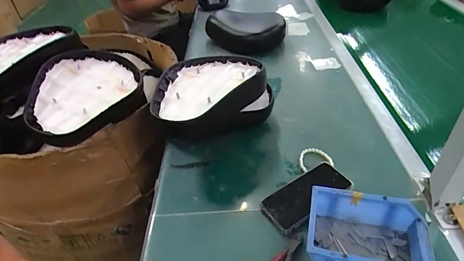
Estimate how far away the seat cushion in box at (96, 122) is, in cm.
73.7
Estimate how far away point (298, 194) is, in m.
0.572
